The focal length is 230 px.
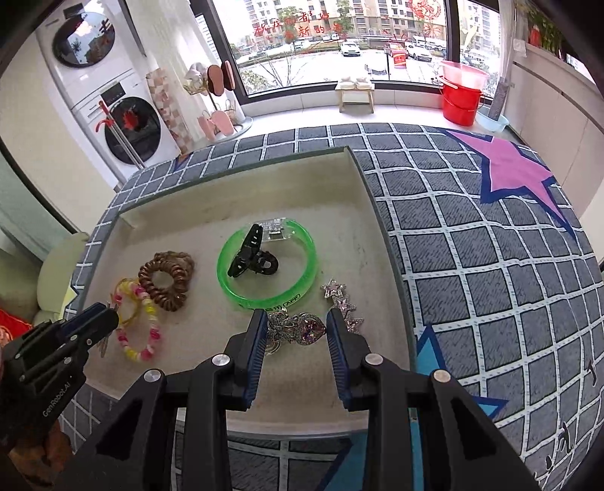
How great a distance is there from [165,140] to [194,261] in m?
1.718

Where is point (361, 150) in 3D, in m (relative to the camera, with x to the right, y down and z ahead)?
(0.075, -0.122, 0.236)

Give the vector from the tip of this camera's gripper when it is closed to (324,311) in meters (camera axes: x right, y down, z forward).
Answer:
(0.018, -0.002, 0.018)

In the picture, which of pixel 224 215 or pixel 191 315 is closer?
pixel 191 315

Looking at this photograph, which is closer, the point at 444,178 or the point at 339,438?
the point at 339,438

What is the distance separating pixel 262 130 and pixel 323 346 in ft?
5.539

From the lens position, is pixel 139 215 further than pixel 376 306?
Yes

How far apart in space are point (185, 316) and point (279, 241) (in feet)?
0.318

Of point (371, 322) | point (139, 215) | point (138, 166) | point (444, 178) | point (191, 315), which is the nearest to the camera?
point (371, 322)

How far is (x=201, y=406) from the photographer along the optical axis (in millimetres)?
52

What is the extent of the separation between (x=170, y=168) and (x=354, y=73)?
1.726 meters

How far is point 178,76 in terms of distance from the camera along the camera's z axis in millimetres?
1159

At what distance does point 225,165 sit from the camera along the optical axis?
27.9cm

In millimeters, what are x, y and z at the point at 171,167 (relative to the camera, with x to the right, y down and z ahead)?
(-206, -150, 324)

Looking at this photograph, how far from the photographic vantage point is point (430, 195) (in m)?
0.182

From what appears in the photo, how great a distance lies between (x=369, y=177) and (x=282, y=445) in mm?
232

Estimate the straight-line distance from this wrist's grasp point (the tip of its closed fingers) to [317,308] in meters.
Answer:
0.024

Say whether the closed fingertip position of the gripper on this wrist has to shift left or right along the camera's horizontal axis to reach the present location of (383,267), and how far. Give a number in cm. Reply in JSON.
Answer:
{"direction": "right", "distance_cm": 5.5}

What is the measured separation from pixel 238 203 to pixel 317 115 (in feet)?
5.247

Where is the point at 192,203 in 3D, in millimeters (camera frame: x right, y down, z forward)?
(-109, -57, 223)

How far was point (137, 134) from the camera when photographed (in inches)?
43.86

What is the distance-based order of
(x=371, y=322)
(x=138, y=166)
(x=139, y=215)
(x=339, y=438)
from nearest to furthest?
1. (x=339, y=438)
2. (x=371, y=322)
3. (x=139, y=215)
4. (x=138, y=166)

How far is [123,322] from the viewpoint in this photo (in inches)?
6.61

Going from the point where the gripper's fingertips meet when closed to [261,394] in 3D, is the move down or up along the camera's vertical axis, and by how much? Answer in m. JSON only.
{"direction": "down", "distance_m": 0.049}

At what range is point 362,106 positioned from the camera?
138.9 cm

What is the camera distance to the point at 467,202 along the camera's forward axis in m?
0.168

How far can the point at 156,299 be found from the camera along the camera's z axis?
165 millimetres
